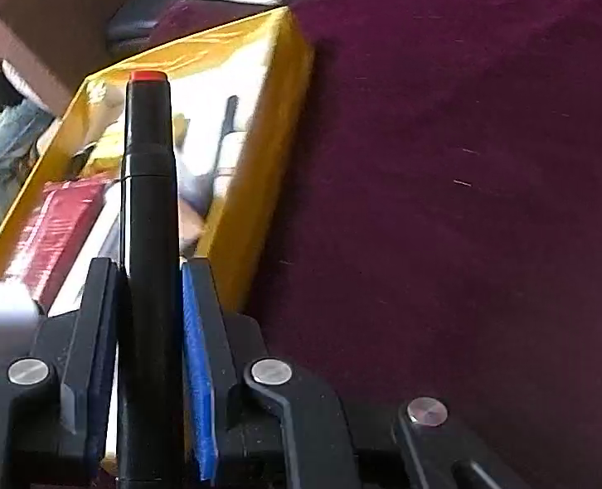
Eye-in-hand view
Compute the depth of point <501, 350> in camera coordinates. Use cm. 20cm
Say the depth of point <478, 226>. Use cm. 23cm
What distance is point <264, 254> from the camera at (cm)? 29cm
